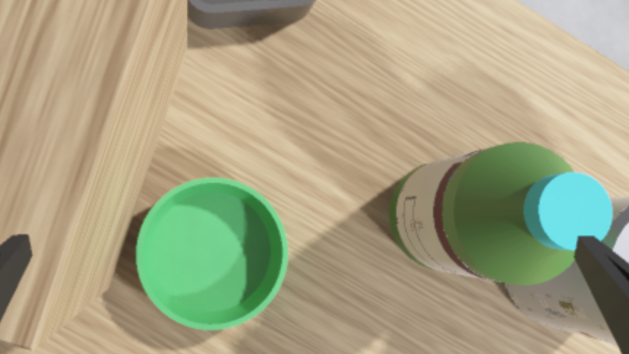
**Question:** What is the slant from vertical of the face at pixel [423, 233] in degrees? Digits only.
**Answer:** 0

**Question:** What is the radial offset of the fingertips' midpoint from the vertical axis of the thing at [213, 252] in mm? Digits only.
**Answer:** 12

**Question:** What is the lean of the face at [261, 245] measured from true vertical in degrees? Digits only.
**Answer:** 89

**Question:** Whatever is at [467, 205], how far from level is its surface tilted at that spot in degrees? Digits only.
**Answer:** 58

